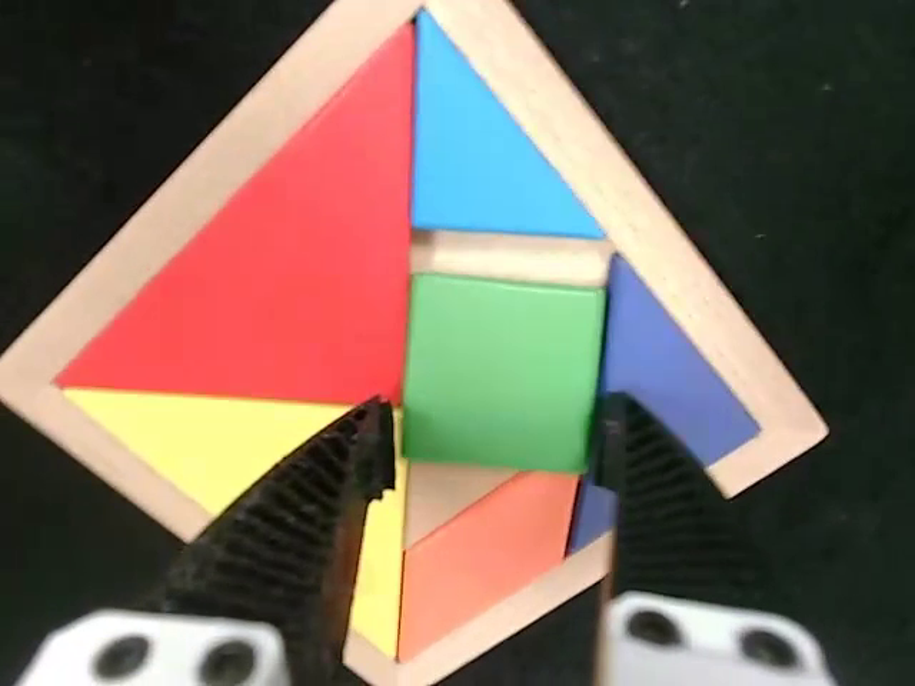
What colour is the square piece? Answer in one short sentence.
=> The square piece is green.
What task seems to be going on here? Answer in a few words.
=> Fitting a tangram puzzle piece
What's the z-distance of the red triangle at <272, 272> from the camera? Answer in a sentence.
=> From where the picture was taken, the red triangle at <272, 272> is about 123 millimetres away.
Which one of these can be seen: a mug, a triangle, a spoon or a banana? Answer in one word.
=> Triangle
